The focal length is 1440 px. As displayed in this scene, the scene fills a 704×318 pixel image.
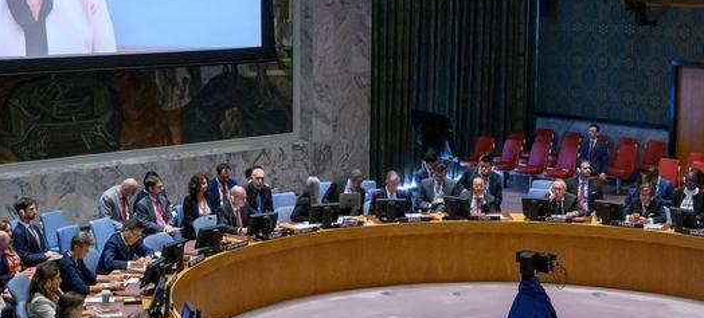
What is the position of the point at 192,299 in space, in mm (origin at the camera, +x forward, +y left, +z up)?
(12208, 1338, -1187)

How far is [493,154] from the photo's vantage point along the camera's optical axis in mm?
21401

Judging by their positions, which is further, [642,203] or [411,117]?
[411,117]

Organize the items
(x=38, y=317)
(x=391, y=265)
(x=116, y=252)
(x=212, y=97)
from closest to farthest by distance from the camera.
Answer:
1. (x=38, y=317)
2. (x=116, y=252)
3. (x=391, y=265)
4. (x=212, y=97)

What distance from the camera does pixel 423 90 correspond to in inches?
816

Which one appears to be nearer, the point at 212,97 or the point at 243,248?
the point at 243,248

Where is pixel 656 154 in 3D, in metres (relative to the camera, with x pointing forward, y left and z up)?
(19.99, -4.24, 0.06)

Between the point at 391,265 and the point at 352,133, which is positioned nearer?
the point at 391,265

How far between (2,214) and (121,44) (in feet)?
7.60

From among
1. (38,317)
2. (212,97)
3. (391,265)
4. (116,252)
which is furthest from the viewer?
(212,97)

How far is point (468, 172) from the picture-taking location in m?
17.9

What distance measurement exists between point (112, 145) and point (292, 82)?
2882mm

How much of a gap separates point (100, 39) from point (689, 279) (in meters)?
6.86

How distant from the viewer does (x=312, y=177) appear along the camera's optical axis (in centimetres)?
1745

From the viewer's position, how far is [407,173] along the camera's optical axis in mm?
20505

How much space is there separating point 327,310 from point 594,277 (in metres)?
2.96

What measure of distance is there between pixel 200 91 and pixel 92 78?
168 cm

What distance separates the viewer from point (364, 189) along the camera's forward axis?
615 inches

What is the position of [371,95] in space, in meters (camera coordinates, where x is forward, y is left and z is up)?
(19.71, -0.27, 0.86)

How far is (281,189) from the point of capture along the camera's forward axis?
1854cm

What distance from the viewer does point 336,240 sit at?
14428 mm

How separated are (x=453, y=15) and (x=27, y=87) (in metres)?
7.29

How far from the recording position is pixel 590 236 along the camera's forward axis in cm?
1474
